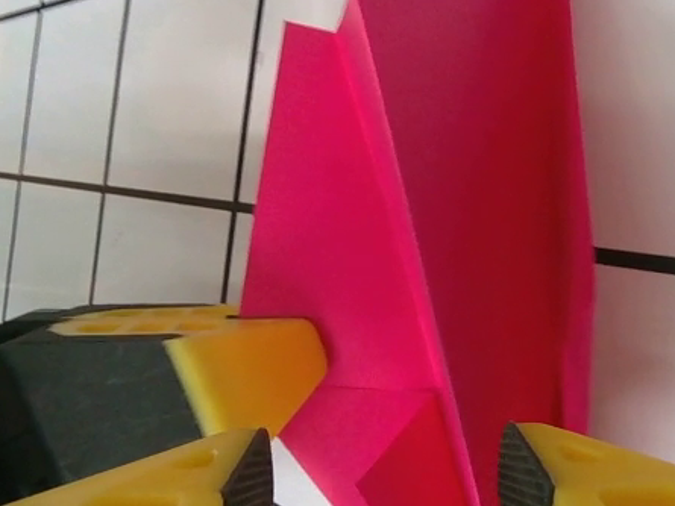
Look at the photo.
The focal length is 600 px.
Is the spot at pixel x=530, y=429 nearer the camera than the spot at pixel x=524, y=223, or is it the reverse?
The spot at pixel x=530, y=429 is closer to the camera.
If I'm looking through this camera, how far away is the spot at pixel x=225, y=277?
Approximately 0.231 m.
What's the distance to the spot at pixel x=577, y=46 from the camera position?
Estimated at 0.144 m.
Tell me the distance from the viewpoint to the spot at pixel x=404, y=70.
It's about 0.132 m away.
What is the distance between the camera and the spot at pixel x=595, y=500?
Approximately 0.066 m.
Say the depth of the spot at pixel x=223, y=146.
Estimated at 0.235 m.
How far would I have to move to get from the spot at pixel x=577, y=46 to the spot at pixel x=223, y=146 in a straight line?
approx 0.138 m
